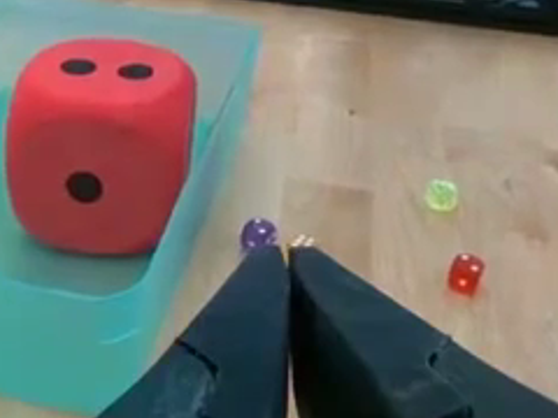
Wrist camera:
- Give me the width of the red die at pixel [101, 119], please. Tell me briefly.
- Approximately 78 mm.
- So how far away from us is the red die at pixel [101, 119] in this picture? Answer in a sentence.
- That's 310 mm.
